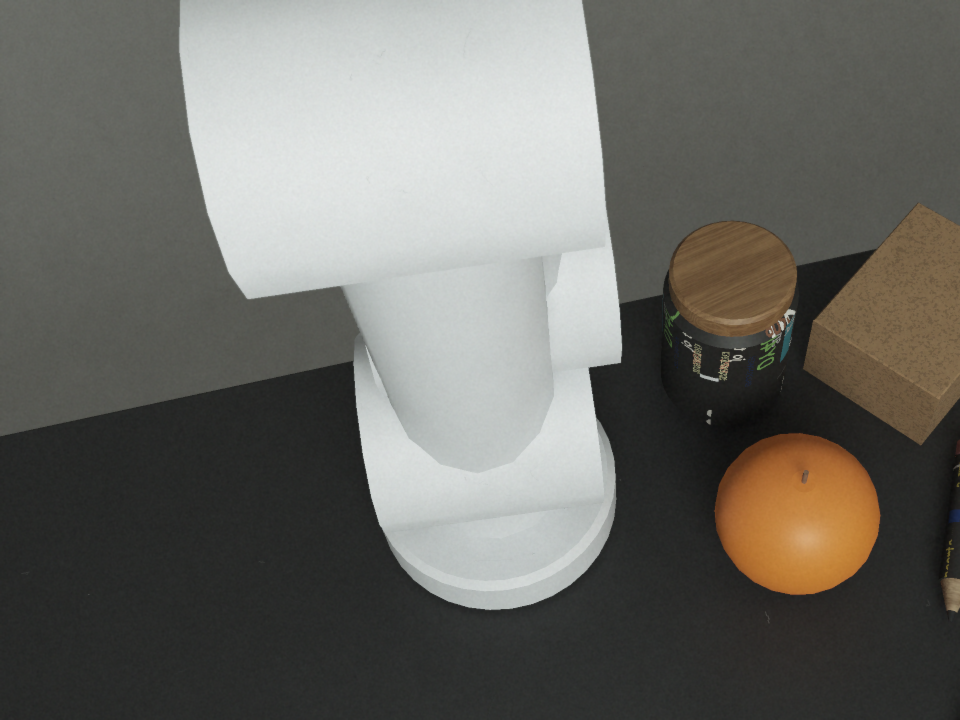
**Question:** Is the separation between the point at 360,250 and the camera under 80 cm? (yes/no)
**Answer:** yes

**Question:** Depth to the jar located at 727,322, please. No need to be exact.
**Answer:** 66 cm

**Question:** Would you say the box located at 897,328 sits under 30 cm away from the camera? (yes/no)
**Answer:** no

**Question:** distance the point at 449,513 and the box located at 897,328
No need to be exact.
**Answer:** 26 cm

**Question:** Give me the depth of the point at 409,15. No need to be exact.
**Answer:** 35 cm

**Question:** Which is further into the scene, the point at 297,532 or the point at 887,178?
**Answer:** the point at 887,178

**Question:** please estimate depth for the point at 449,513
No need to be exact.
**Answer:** 63 cm

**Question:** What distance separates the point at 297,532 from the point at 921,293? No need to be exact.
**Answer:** 36 cm

